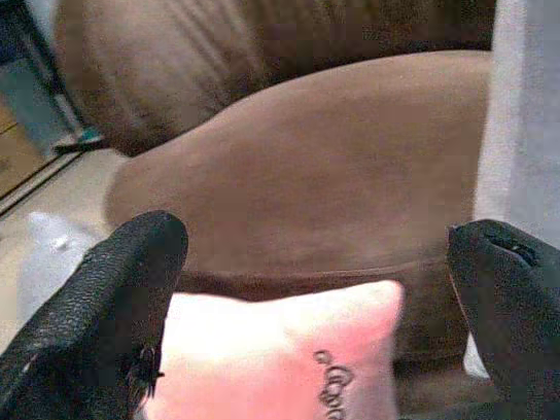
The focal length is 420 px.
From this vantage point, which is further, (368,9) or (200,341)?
(368,9)

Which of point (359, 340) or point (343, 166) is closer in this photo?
point (359, 340)

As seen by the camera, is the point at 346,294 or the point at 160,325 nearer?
the point at 160,325

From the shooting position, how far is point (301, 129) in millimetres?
504

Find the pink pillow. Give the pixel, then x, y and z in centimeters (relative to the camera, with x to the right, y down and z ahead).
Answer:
[280, 371], at (0.0, 12.9, 33.9)

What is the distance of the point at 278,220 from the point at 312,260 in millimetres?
54

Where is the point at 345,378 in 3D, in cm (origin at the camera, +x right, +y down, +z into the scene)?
(5.1, 13.3, 33.2)

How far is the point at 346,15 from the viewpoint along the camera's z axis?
73.3cm

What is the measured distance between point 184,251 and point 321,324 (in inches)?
10.29

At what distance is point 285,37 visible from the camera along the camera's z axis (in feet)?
2.504

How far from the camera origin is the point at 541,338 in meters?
0.068

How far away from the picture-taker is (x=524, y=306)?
0.236 ft

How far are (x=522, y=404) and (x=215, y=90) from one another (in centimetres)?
74.2

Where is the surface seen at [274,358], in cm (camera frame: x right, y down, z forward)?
(-0.5, 12.1, 34.2)

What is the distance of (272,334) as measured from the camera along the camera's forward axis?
35.1 centimetres

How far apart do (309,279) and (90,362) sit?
1.107 feet

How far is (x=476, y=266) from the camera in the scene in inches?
3.45

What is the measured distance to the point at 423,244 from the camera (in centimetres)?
36.0
